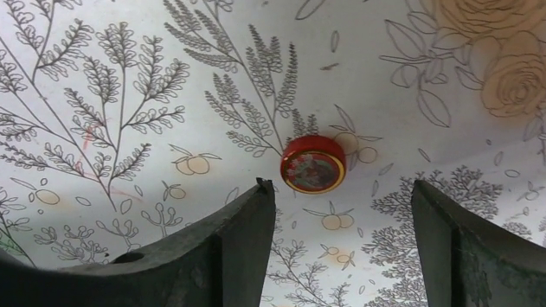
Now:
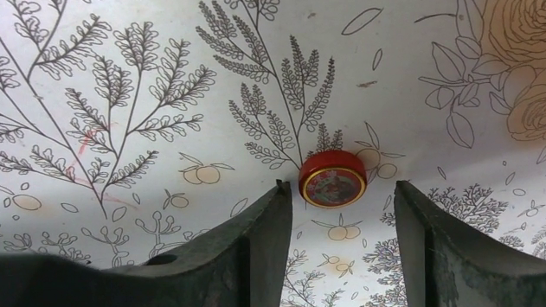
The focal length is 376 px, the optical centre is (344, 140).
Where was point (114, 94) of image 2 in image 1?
[105, 91]
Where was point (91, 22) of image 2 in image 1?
[76, 26]
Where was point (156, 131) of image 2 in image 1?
[145, 125]
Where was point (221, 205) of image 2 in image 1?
[216, 195]
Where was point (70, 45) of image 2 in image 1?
[62, 48]
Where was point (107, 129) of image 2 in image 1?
[104, 124]
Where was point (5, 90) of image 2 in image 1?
[16, 93]
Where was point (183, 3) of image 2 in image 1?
[150, 2]
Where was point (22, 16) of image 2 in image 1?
[21, 26]
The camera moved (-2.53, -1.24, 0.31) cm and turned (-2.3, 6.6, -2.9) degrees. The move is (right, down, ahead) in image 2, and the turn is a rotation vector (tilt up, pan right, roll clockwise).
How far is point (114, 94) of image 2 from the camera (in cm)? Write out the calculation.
Match in image 1: (105, 91)
Lens distortion: small
With the camera's turn undone = (105, 91) rotated by (2.3, -6.6, 2.9) degrees = (41, 56)
Disparity in x = 41 - 114 = -73 px
Pixels from centre = 41 - 344 = -303 px
Depth = (focal length · move right - pixels from centre · move ahead) / disparity = (376 · (-2.53) - (-303) · 0.31) / (-73) = (-951.28 - (-93.93)) / (-73) = -857.35 / (-73) = 11.7 cm
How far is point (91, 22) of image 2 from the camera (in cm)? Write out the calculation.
Match in image 1: (76, 26)
Lens distortion: small
With the camera's turn undone = (76, 26) rotated by (2.3, -6.6, 2.9) degrees = (7, -19)
Disparity in x = 7 - 91 = -84 px
Pixels from centre = 7 - 344 = -337 px
Depth = (focal length · move right - pixels from centre · move ahead) / disparity = (376 · (-2.53) - (-337) · 0.31) / (-84) = (-951.28 - (-104.47)) / (-84) = -846.81 / (-84) = 10.1 cm
